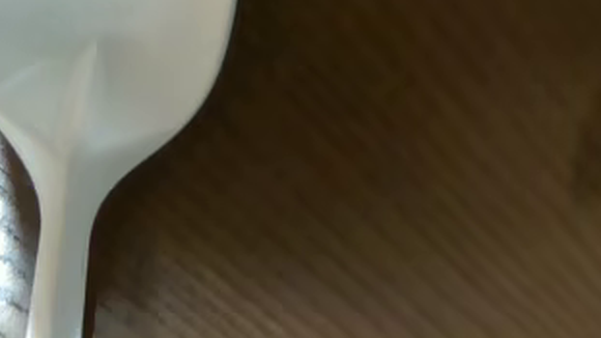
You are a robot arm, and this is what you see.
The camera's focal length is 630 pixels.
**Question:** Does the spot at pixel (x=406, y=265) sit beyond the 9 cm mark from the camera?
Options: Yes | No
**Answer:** Yes

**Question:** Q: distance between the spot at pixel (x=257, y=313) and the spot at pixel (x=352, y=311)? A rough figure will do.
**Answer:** 2 cm

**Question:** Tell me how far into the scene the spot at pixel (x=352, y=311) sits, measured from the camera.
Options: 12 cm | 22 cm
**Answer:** 12 cm

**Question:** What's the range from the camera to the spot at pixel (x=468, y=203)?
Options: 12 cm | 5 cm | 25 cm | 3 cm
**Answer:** 12 cm

